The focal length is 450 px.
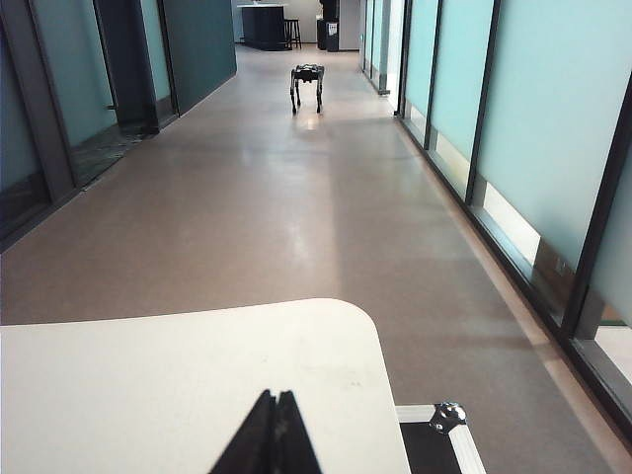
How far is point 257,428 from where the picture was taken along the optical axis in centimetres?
8.4

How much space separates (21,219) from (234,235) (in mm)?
1105

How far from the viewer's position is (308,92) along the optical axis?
225.69 inches

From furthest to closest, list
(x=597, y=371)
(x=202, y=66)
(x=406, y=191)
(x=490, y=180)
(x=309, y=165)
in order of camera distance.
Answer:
(x=202, y=66) > (x=309, y=165) > (x=406, y=191) > (x=490, y=180) > (x=597, y=371)

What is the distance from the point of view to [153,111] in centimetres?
397.4

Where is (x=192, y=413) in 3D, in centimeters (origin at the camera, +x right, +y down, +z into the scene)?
(-8.9, 12.2, 31.0)

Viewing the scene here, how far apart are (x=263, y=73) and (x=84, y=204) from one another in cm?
458.5

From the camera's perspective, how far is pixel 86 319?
167.3cm

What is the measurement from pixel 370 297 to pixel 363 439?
1.518m

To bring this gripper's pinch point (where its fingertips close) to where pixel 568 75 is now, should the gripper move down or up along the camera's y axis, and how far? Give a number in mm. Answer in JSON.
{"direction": "up", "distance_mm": 572}

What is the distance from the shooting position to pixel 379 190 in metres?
2.861

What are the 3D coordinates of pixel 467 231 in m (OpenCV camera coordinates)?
(0.757, -0.021, 2.332)

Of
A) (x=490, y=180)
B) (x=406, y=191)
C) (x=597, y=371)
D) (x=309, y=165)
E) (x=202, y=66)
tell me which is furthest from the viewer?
(x=202, y=66)

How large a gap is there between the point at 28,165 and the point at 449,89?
2.454 metres

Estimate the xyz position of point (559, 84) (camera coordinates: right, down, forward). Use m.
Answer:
(0.824, -0.524, 1.565)

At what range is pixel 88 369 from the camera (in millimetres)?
349

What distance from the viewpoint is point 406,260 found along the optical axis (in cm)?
206.7

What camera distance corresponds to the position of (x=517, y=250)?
2.034m

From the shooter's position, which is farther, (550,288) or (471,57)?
(471,57)

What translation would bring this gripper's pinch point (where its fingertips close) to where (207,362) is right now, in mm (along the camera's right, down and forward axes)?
(-81, 63, 258)

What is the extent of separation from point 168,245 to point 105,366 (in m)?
1.936

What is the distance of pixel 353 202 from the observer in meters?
2.678

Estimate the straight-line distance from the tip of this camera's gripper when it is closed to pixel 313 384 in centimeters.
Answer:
24.8

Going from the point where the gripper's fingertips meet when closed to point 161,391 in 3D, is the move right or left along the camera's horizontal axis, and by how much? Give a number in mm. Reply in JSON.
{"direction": "left", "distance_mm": 108}

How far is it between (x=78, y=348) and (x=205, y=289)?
150.7cm

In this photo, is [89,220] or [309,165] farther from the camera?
[309,165]

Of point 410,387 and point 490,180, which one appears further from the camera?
point 490,180
